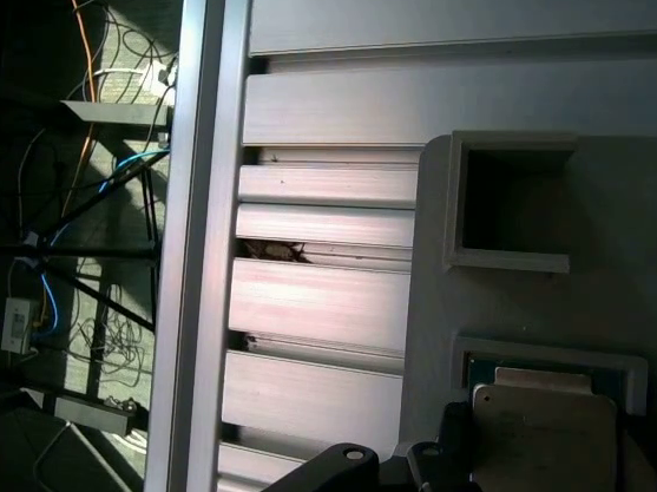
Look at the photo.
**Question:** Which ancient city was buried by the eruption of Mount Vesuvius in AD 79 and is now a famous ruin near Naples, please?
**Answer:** Pompeii

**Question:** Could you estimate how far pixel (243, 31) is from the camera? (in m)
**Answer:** roughly 0.216 metres

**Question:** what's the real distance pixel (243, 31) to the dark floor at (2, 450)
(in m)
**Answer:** roughly 1.370 metres

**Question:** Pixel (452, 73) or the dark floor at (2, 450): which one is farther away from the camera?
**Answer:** the dark floor at (2, 450)

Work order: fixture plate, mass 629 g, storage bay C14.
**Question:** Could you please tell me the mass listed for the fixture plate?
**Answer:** The listed mass of the fixture plate is 629 g.

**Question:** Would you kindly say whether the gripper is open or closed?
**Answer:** It isn't possible to tell for certain, because only part of the gripper is in view.

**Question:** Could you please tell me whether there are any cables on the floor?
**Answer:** Yes, there are cables on the floor.

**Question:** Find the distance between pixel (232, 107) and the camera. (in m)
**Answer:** roughly 0.218 metres

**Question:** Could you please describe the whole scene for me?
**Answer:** The view shows a silvery surface made of metal slats with gaps between them, and a grey fixture with a square recess resting on the right. A flat metallic square part and black pieces of the gripper appear near the bottom. On the left, past the metal edge, there are tangled cables and dark frame bars over a partly sunlit floor.

